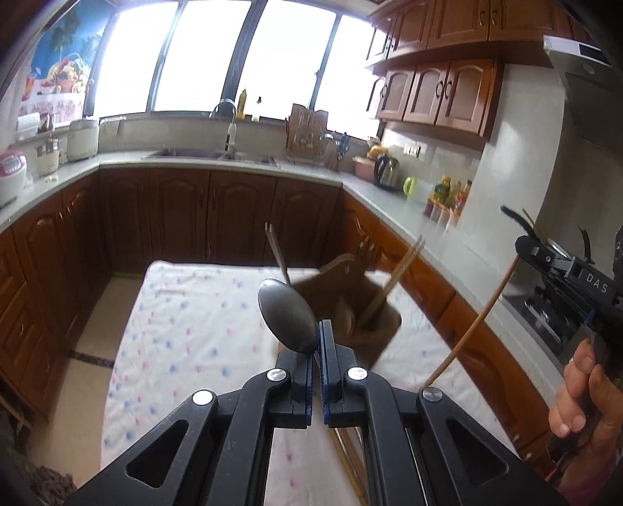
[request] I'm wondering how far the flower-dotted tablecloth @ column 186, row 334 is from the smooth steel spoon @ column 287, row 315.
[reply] I'd say 33.5 cm.
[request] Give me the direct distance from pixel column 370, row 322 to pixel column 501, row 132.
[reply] Estimated: 90.8 cm.
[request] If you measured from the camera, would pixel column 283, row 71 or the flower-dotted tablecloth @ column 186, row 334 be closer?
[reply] the flower-dotted tablecloth @ column 186, row 334
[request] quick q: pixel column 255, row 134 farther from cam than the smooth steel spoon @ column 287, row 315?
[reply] yes
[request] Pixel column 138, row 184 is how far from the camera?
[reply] 95.8 cm, roughly.
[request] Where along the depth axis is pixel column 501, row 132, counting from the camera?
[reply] 61.1 cm.
